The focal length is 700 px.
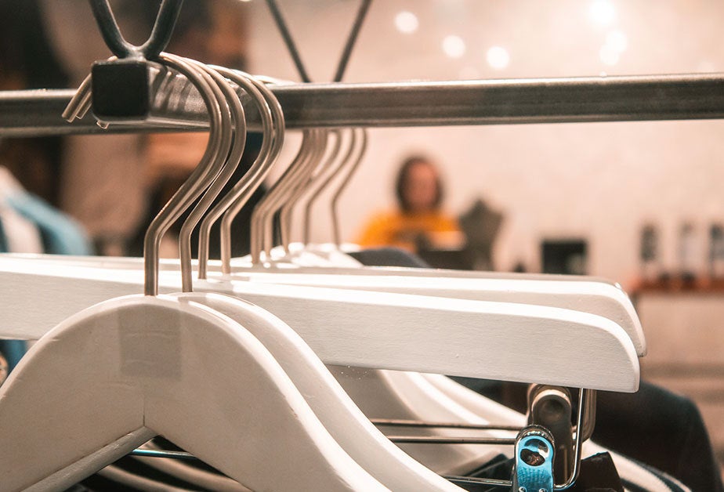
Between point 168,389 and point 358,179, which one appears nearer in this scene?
point 168,389

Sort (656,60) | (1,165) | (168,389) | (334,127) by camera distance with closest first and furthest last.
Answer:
1. (168,389)
2. (334,127)
3. (1,165)
4. (656,60)

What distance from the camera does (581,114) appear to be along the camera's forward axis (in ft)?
1.26

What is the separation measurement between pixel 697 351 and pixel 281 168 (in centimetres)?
213

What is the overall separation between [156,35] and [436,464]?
0.34 metres

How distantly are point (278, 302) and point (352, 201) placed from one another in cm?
313

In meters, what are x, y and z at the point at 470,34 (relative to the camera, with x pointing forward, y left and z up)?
(3.32, -0.52, 1.01)

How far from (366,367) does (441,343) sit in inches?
1.7

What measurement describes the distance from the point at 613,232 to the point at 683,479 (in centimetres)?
283

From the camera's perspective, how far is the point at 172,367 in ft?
1.08

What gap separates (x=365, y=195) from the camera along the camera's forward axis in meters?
3.50

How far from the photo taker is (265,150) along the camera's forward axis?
1.34 ft

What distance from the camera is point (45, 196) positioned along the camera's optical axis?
2695 mm

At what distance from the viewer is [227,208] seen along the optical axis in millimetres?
410

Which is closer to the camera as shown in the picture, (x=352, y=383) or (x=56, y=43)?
(x=352, y=383)

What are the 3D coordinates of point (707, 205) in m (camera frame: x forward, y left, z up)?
(3.18, -1.58, 0.18)

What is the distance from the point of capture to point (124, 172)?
9.41 feet

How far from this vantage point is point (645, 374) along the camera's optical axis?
3.20m

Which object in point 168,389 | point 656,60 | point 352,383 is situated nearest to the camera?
point 168,389

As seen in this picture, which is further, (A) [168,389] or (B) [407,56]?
(B) [407,56]

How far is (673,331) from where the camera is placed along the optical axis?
126 inches

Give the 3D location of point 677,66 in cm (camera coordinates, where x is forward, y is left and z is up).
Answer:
(320, -145, 83)

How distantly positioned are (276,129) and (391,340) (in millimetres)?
145
